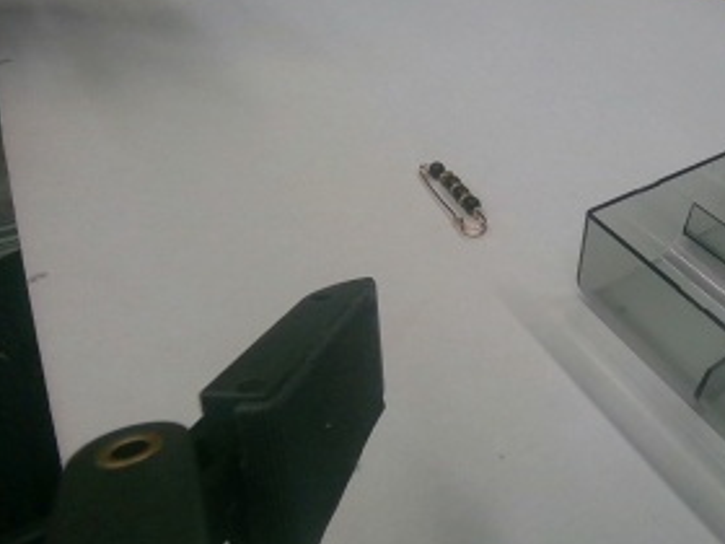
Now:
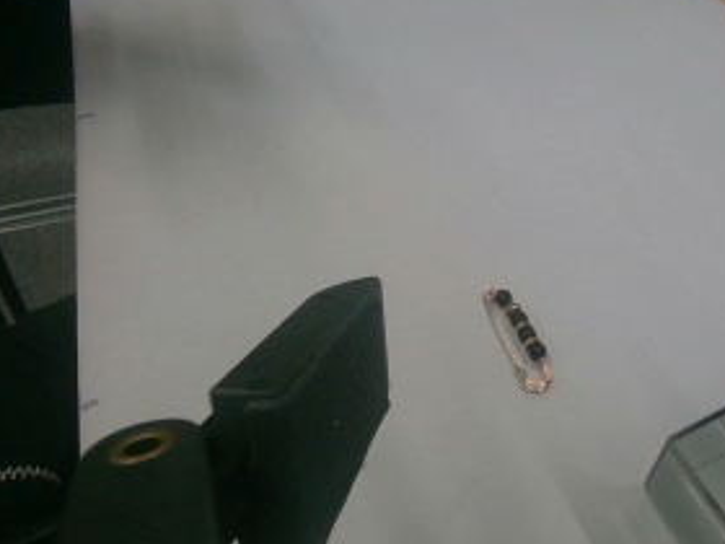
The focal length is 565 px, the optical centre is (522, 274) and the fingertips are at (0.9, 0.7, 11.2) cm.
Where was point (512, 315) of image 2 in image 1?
[446, 180]
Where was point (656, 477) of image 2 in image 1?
[585, 269]
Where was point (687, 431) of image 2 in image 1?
[605, 206]
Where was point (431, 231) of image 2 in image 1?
[365, 129]
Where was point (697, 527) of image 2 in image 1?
[631, 314]
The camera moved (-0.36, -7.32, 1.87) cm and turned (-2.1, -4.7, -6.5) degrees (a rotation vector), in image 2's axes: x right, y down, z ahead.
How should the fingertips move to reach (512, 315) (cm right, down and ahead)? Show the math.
Match in image 1: (446, 180)
Lens distortion: small
Corrected for the turn = (446, 180) rotated by (2.1, 4.7, 6.5) degrees = (505, 154)
Parallax in y = 154 − 315 = -161 px
Pixels from centre = 154 − 274 = -120 px
Depth = (focal length × move down − pixels from centre × move ahead) / parallax = (565 × (-7.32) − (-120) × 1.87) / (-161) = (-4135.8 − (-224.4)) / (-161) = -3911.4 / (-161) = 24.3 cm
Right of the camera = (x − centre x) × depth / focal length = (512 − 522) × 24.3 / 565 = -0.4 cm
Down from the camera = (y − centre y) × depth / focal length = (315 − 274) × 24.3 / 565 = 1.8 cm
Offset = (right, down, depth) − fingertips = (-0.4, 1.8, 24.3) − (0.9, 0.7, 11.2) = (-1.3, 1.1, 13.1) cm
Between the fingers? no
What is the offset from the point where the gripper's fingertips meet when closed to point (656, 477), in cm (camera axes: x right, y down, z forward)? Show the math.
Match in image 1: (585, 269)
Lens distortion: small
Corrected for the turn = (585, 269) rotated by (2.1, 4.7, 6.5) degrees = (634, 258)
Parallax in y = 258 − 477 = -219 px
Pixels from centre = 258 − 274 = -16 px
Depth = (focal length × move down − pixels from centre × move ahead) / parallax = (565 × (-7.32) − (-16) × 1.87) / (-219) = (-4135.8 − (-29.92)) / (-219) = -4105.88 / (-219) = 18.7 cm
Right of the camera = (x − centre x) × depth / focal length = (656 − 522) × 18.7 / 565 = 4.4 cm
Down from the camera = (y − centre y) × depth / focal length = (477 − 274) × 18.7 / 565 = 6.7 cm
Offset = (right, down, depth) − fingertips = (4.4, 6.7, 18.7) − (0.9, 0.7, 11.2) = (3.5, 6.0, 7.5) cm
Between the fingers? no
